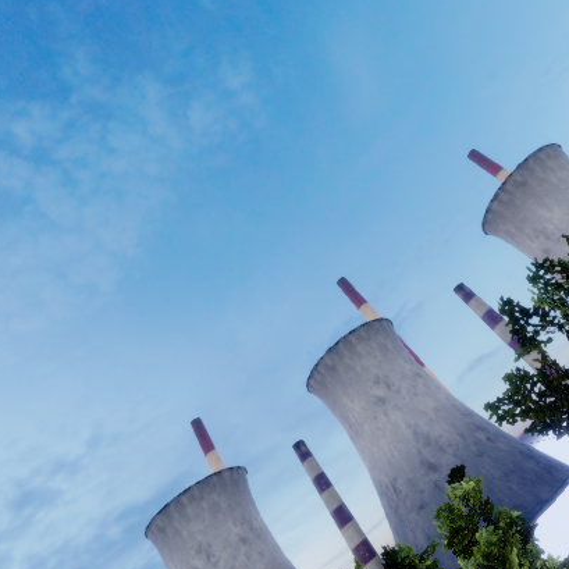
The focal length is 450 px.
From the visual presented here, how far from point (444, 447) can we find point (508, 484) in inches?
444

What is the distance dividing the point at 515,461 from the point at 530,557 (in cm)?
7005

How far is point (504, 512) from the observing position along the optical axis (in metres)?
16.0

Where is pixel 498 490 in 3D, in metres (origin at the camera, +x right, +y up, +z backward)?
(34.71, -32.17, -72.18)

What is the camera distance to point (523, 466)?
75035mm

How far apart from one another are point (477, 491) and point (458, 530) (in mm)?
1631

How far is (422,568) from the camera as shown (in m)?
17.5

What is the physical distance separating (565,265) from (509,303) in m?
2.75

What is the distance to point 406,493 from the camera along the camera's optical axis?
265 ft

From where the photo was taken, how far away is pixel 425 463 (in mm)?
80108

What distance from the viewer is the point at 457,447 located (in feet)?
261

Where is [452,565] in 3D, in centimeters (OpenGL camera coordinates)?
(2614, -4174, -7066)

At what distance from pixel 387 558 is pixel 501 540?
484 centimetres

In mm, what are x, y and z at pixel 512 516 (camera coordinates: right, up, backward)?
(8066, -7938, -15831)

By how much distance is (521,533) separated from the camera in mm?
15505

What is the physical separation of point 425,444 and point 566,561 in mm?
72140

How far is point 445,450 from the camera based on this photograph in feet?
262

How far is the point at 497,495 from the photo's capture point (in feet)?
235
